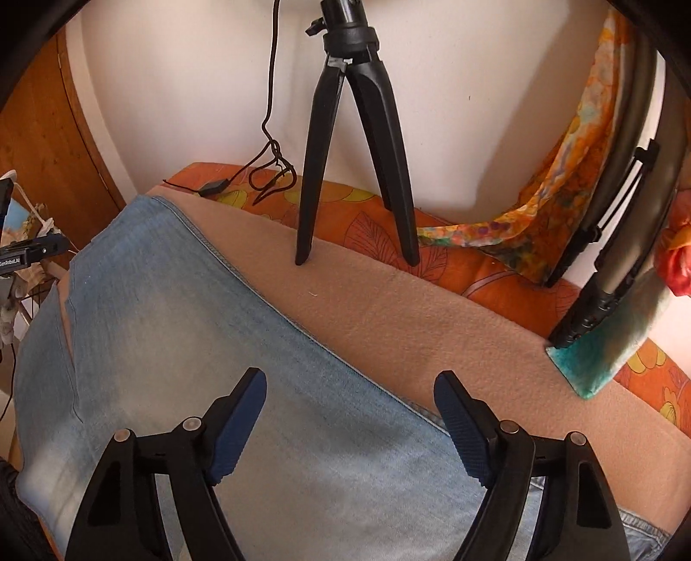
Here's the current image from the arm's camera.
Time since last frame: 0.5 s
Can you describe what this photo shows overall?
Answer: A pair of faded blue jeans is spread out over a pinkish-tan cloth, with black gripper fingers reaching in from the bottom edge. Behind the jeans, a black tripod stands near a pale wall beside a loosely tangled black cable. Brightly patterned orange fabric runs along the back, and more equipment is visible at the left and right sides.
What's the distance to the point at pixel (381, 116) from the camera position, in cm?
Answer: 12.9 cm
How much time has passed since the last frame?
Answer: 0.5 s have passed since the last frame.
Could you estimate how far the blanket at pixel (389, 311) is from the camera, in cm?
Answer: 17.2 cm
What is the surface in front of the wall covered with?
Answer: It is covered with a plain pinkish-tan cloth, with orange patterned fabric showing along the back edge.
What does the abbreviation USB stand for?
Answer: Universal Serial Bus
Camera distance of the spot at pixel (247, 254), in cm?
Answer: 21.6 cm
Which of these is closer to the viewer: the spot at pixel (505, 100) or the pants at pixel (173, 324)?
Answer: The spot at pixel (505, 100)
